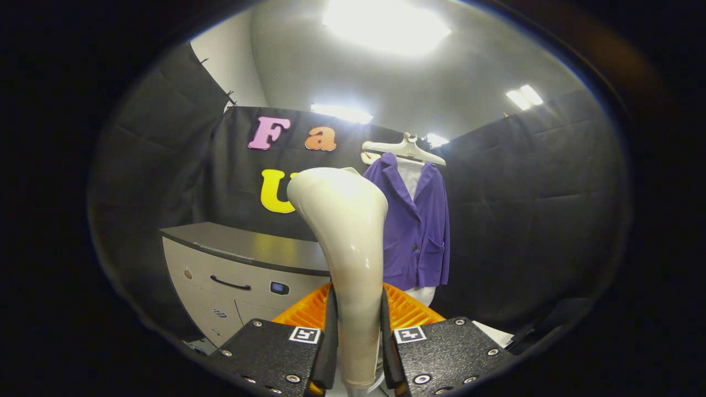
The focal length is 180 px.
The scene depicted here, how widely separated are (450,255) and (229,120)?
1.896m

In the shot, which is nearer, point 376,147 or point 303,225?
point 376,147

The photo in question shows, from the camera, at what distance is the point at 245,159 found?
986 millimetres

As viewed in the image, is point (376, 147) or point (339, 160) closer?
point (376, 147)

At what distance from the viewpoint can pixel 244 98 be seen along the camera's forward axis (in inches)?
55.92

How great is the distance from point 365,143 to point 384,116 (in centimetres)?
201.6

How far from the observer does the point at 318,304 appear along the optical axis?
101mm

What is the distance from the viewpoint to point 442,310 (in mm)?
938

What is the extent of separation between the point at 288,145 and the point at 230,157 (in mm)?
422

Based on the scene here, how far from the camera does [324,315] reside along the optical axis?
89mm

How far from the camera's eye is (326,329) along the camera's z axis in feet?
0.241

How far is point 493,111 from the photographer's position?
1894 mm

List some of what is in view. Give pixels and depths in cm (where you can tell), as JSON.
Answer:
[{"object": "orange slatted crate", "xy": [411, 312], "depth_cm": 8.9}, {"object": "white shirt", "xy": [411, 176], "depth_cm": 69.7}, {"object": "grey cabinet", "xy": [242, 265], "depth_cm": 32.3}, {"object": "pale hanger", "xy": [406, 150]}, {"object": "purple jacket", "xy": [417, 226], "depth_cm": 64.1}, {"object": "steamer", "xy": [346, 242]}]

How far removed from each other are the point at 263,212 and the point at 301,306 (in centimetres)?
107.9

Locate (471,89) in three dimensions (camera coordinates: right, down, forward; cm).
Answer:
(158.0, -184.6, 158.1)

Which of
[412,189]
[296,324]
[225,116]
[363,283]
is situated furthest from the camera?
[225,116]

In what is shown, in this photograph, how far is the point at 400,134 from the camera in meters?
1.503

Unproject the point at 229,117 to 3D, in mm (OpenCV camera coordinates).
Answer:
(-938, -742, 914)
